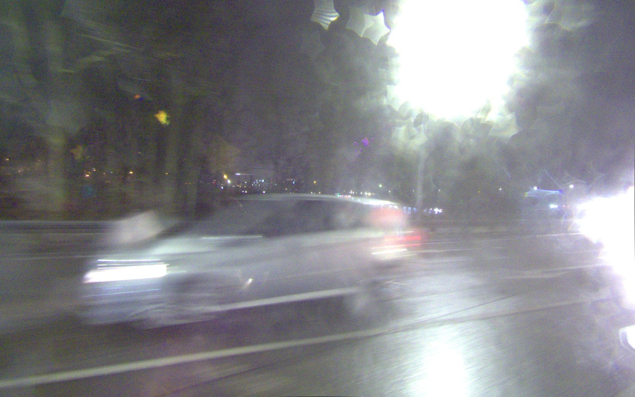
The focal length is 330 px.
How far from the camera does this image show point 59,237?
8727 mm

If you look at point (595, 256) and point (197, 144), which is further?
point (197, 144)

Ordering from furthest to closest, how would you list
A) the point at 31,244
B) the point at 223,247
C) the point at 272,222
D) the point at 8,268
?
the point at 31,244, the point at 8,268, the point at 272,222, the point at 223,247

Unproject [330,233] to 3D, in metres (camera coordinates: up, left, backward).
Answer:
(-0.44, -0.15, -4.51)

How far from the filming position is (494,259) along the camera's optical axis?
9110 millimetres

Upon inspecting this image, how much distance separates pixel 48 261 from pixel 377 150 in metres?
15.2

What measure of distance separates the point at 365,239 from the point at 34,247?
8575 millimetres

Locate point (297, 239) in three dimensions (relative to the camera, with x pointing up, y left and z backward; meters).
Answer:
(-0.50, 0.30, -4.35)

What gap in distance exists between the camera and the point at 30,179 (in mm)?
11525

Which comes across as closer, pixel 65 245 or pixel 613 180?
pixel 65 245

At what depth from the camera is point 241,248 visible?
4070 mm

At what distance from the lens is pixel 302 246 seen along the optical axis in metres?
4.30

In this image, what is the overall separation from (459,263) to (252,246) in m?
6.02

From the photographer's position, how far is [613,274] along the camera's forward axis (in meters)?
7.41

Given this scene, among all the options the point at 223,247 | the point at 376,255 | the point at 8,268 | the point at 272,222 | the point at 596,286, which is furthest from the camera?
the point at 8,268

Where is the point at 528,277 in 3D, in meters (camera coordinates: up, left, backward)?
(-1.56, -4.44, -6.93)

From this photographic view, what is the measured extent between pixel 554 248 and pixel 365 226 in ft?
33.1

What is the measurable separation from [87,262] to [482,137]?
65.6 feet

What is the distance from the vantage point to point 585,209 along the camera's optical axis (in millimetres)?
27914

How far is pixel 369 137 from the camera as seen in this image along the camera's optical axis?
20.8 m

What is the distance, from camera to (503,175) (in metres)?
25.4

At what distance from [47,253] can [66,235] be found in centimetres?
75

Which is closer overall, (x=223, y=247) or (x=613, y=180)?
(x=223, y=247)
